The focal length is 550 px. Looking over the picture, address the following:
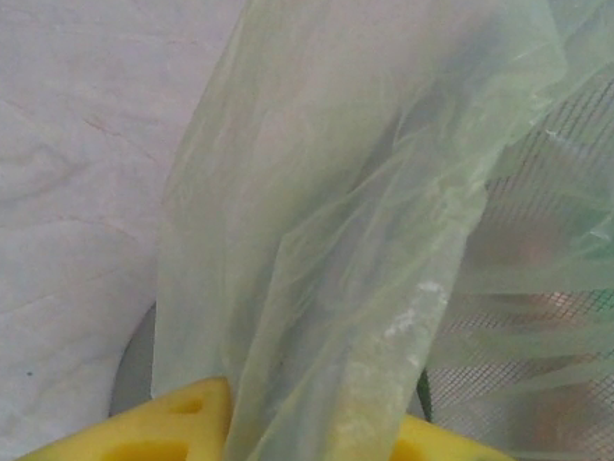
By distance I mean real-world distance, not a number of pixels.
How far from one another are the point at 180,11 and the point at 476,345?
291 mm

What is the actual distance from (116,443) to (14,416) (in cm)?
26.9

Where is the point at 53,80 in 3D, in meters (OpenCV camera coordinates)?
(-0.161, -0.095, 0.329)

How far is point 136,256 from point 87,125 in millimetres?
90

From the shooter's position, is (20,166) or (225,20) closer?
(20,166)

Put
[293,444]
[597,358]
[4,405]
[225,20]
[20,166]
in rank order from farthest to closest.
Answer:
[225,20]
[20,166]
[4,405]
[597,358]
[293,444]

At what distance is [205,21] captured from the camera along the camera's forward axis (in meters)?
0.39

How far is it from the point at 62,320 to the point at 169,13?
0.22 m

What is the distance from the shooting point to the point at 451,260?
0.07 meters

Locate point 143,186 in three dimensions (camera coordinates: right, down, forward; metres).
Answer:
(-0.105, -0.028, 0.344)

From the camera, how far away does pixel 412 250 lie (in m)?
0.07

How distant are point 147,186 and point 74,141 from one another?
5.3cm

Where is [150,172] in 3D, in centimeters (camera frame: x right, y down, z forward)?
(-10.2, -3.8, 34.7)

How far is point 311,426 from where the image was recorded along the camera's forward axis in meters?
0.07

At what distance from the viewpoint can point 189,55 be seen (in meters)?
0.38

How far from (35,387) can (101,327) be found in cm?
4.7

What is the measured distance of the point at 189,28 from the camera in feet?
1.24

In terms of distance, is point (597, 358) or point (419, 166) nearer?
point (419, 166)

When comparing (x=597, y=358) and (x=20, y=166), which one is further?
(x=20, y=166)

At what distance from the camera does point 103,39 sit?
0.35 m

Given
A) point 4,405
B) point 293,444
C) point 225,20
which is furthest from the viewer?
point 225,20

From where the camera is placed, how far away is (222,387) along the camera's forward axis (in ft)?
0.28

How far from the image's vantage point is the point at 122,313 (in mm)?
324
